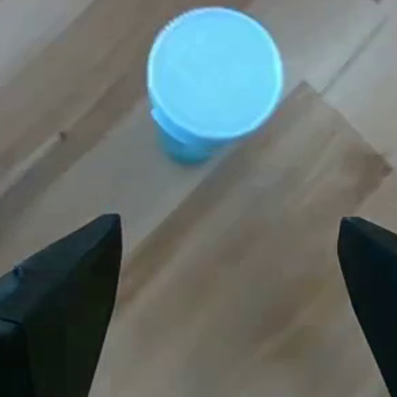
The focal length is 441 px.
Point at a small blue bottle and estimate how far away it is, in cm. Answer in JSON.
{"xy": [210, 79], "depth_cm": 8.2}
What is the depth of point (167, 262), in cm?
14.4
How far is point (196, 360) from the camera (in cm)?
14.2
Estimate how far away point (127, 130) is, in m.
0.15
